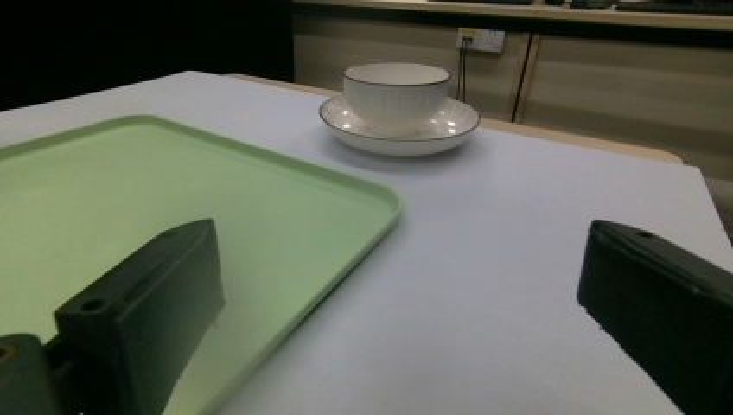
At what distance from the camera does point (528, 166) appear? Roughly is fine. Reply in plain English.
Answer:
The camera is 375 mm from point (528, 166).
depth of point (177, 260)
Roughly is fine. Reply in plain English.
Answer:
I'd estimate 71 mm.
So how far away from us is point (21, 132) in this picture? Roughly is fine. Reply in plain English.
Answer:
The camera is 432 mm from point (21, 132).
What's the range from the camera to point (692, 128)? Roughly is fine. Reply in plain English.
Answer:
About 1227 mm.
